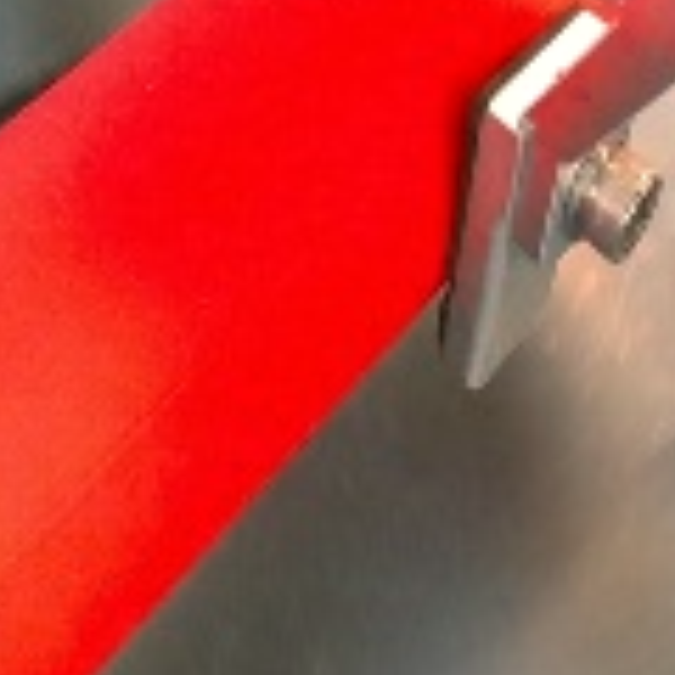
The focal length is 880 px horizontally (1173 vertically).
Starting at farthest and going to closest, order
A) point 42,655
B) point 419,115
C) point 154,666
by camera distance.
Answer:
point 154,666
point 419,115
point 42,655

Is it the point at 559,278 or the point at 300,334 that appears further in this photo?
the point at 559,278

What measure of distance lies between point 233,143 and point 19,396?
3.6 centimetres

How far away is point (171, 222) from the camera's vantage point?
0.110 meters

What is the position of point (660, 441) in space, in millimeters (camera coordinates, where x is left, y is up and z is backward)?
(-66, -16, -182)

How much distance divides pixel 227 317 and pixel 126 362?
1.3 centimetres

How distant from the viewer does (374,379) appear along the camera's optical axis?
0.189m

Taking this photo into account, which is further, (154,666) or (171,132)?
(154,666)

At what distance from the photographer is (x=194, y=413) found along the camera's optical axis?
108 millimetres

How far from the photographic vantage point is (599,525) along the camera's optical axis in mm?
173

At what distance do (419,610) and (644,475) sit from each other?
5.1 cm

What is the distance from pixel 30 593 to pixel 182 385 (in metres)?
0.025

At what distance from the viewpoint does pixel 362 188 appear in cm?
12.0

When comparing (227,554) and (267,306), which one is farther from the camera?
(227,554)

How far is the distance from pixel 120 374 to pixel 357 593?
77mm

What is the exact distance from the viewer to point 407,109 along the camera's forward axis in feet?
0.403

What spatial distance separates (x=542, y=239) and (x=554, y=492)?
0.223 feet

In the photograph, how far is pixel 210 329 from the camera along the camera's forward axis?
0.356 feet

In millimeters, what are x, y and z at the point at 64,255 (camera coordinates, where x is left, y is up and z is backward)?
(33, 7, -107)

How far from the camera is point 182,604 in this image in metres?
0.166

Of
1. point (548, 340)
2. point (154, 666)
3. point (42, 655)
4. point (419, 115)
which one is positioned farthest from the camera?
point (548, 340)

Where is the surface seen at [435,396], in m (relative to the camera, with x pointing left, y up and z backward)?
(-0.021, -0.009, -0.187)

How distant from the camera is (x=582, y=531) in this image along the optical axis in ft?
0.567
